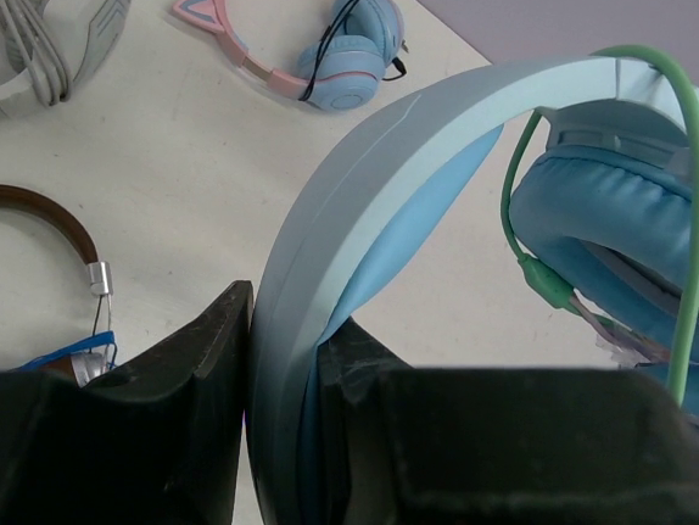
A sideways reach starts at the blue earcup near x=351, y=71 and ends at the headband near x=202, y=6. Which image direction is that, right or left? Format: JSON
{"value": "left"}
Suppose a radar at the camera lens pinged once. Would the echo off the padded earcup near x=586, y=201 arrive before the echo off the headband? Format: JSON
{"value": "yes"}
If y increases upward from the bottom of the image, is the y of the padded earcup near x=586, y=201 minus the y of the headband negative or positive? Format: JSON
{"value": "negative"}
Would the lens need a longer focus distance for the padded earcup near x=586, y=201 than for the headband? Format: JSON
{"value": "no"}
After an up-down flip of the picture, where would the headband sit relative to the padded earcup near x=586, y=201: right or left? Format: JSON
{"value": "left"}
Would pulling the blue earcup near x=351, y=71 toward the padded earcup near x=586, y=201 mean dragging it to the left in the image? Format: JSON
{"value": "no"}
